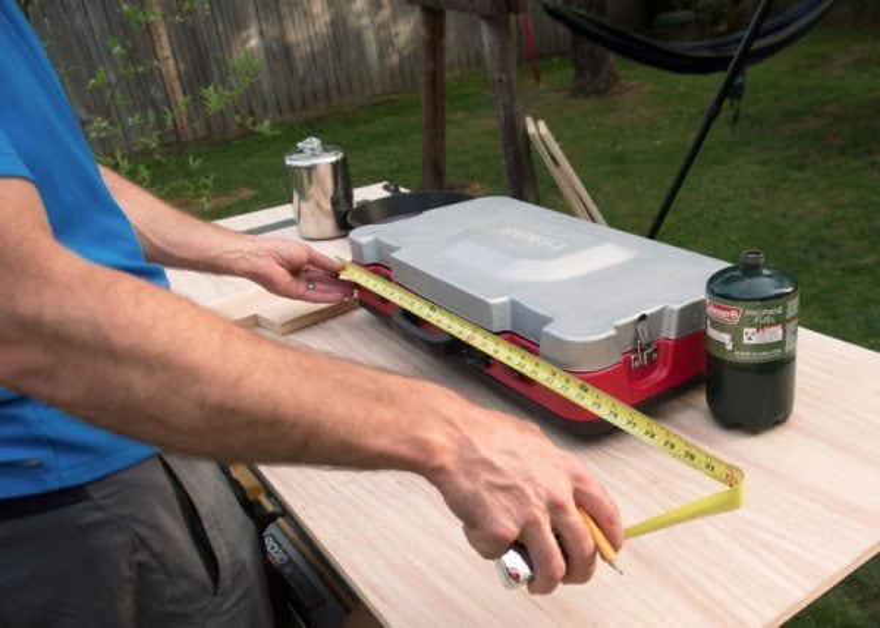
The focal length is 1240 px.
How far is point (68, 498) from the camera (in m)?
1.319
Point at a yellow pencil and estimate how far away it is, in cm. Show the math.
Position in the image: (600, 542)
Opposite edges: (580, 508), (621, 574)
Span in pixels = sqrt((621 - 580)**2 + (574 - 508)**2) = 78 px
True span ~ 7.0 cm
Depth = focal length * true span / span in pixels = 1240 * 7.0 / 78 = 111.3 cm
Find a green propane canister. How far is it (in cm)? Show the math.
Position in the image: (751, 344)
Opposite edges: (750, 430), (751, 251)
Span in pixels = sqrt((751 - 750)**2 + (430 - 251)**2) = 179 px
True span ~ 19.6 cm
Depth = focal length * true span / span in pixels = 1240 * 19.6 / 179 = 135.8 cm
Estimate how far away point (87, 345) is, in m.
1.069
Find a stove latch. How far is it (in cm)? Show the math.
Position in the image: (643, 345)
Opposite edges: (643, 366), (644, 314)
Span in pixels = sqrt((644 - 643)**2 + (366 - 314)**2) = 52 px
True span ~ 5.9 cm
Depth = focal length * true span / span in pixels = 1240 * 5.9 / 52 = 140.7 cm
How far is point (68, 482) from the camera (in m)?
1.312
